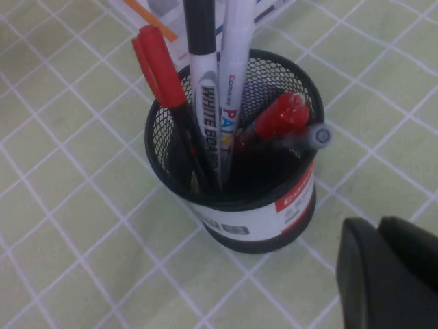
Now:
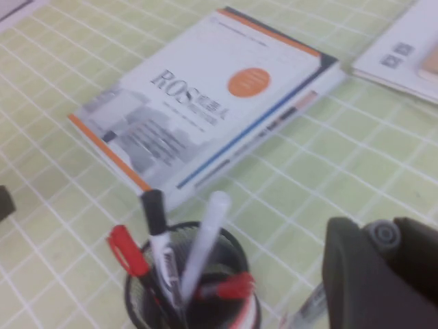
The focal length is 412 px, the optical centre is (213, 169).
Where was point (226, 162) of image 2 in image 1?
[271, 10]
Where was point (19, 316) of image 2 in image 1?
[16, 187]
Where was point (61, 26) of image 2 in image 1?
out of view
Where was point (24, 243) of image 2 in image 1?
[20, 107]
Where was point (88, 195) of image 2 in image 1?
[96, 52]
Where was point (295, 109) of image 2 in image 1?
out of view
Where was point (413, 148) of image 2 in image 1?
out of view
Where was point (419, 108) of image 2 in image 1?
out of view
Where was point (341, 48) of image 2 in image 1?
out of view
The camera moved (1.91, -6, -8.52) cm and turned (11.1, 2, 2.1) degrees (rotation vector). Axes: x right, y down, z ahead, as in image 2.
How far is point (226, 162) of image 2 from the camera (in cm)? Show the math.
Same point in image 1: (271, 10)
Lens distortion: small
Corrected for the turn = (271, 10) rotated by (-11.1, -2, -2.1) degrees = (250, 95)
Disparity in y = 95 - 162 = -67 px
Pixels from centre = 95 - 169 = -74 px
Depth = (focal length * move down - pixels from centre * move ahead) / disparity = (412 * (-6) - (-74) * (-8.52)) / (-67) = (-2472 - 630.48) / (-67) = -3102.48 / (-67) = 46.3 cm
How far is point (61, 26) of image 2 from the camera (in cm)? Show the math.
Same point in image 1: out of view, so can't triangulate
Estimated depth: about 73.8 cm
